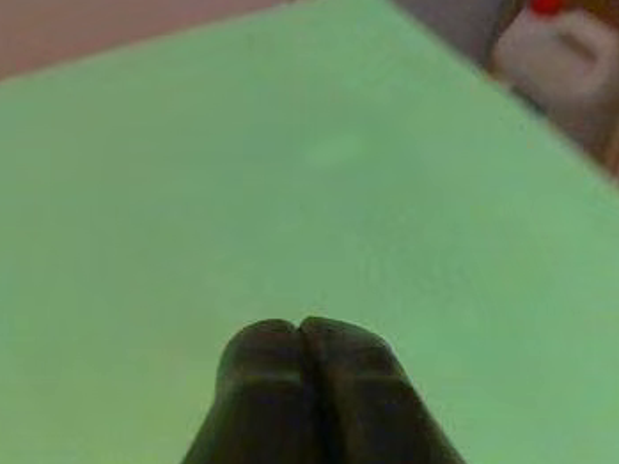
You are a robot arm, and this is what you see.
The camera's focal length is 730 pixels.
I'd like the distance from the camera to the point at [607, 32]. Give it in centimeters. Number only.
86.7
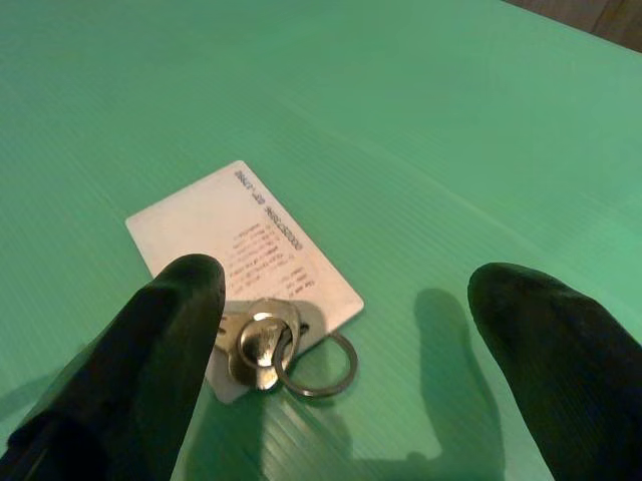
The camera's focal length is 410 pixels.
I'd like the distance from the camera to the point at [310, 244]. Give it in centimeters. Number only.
14.2
